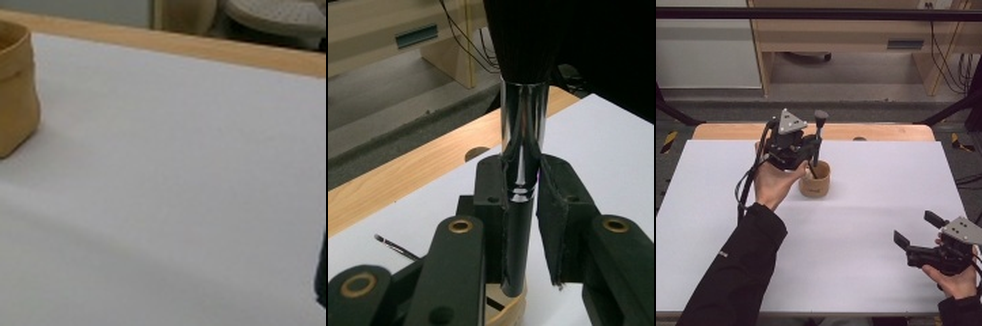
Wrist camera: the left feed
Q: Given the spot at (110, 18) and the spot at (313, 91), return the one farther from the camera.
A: The spot at (110, 18).
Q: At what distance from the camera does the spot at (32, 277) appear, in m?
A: 0.260 meters.
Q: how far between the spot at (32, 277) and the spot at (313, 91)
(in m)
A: 0.272 meters.
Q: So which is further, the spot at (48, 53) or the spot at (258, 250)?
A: The spot at (48, 53).
